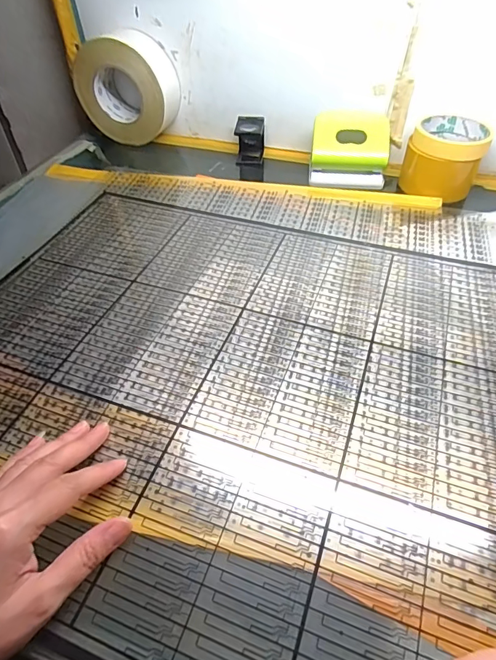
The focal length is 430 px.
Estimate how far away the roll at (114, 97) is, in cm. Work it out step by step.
Edge pixels: (127, 28), (128, 146)
Physical size: about 17.7 cm
Size in pixels = sqrt((128 - 127)^2 + (146 - 28)^2) = 118 px
Distance = focal length * physical size / size in pixels = 430 * 17.7 / 118 = 64.5 cm
